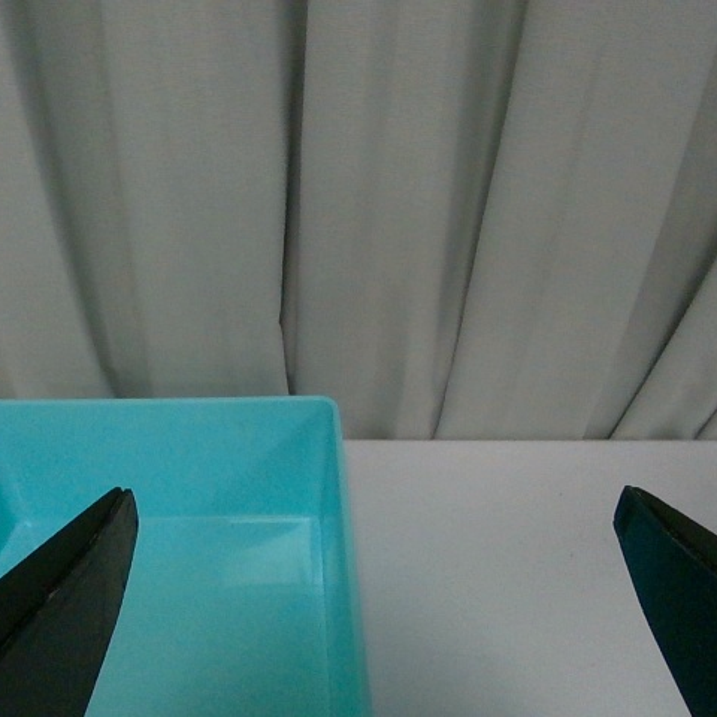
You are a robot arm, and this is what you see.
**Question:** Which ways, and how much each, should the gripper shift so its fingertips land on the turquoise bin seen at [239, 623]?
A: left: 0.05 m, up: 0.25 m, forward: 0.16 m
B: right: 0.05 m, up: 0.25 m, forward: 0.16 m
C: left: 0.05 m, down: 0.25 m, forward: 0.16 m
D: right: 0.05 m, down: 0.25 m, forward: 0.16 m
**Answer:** C: left: 0.05 m, down: 0.25 m, forward: 0.16 m

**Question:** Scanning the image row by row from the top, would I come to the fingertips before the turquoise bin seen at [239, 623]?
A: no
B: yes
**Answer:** B: yes

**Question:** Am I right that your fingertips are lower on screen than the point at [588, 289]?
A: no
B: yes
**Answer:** B: yes

